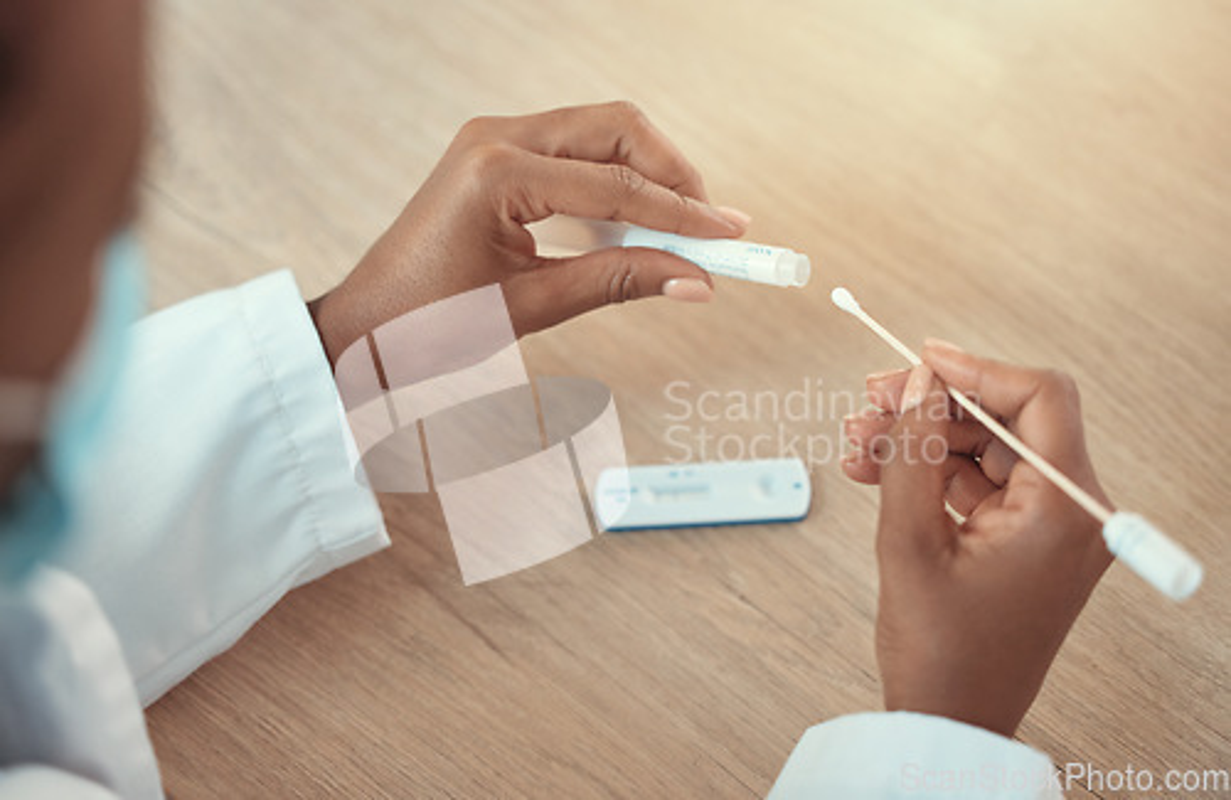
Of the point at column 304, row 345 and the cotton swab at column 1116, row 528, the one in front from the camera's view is the cotton swab at column 1116, row 528.
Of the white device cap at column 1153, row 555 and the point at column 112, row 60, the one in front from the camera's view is the point at column 112, row 60.
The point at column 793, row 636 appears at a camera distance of 610 mm.
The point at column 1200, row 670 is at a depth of 595 mm.
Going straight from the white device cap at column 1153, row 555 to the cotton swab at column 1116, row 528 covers 14 mm.
